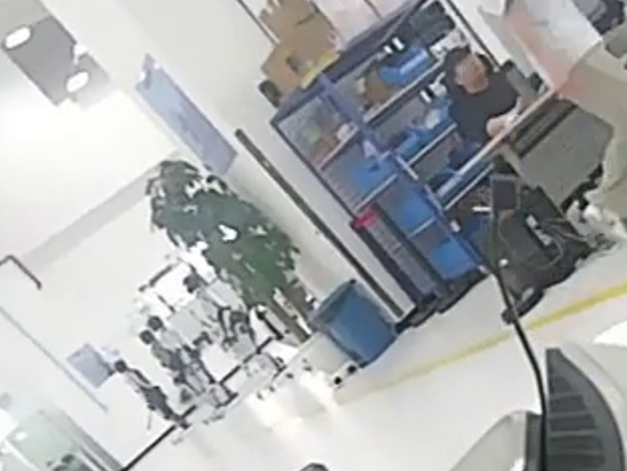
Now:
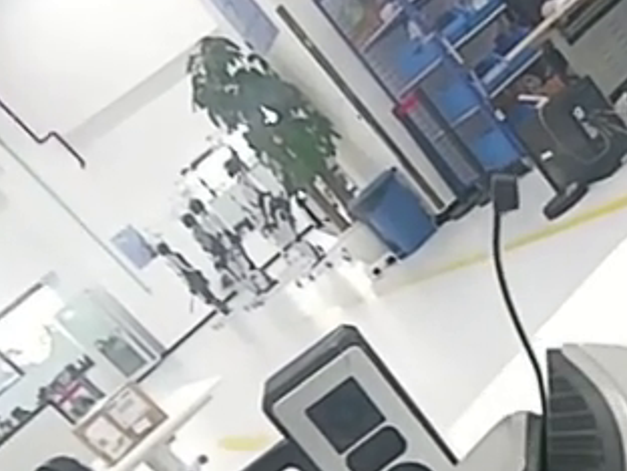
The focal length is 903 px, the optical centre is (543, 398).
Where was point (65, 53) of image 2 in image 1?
[23, 179]
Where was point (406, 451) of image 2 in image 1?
out of view
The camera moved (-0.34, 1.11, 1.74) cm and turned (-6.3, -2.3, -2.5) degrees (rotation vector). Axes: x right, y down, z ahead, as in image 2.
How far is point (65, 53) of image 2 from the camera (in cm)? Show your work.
In image 1: (23, 179)
Lens distortion: too large to triangulate
Estimated depth ≈ 616.7 cm
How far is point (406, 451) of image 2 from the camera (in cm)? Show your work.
In image 1: out of view, so can't triangulate
Estimated depth ≈ 26.8 cm
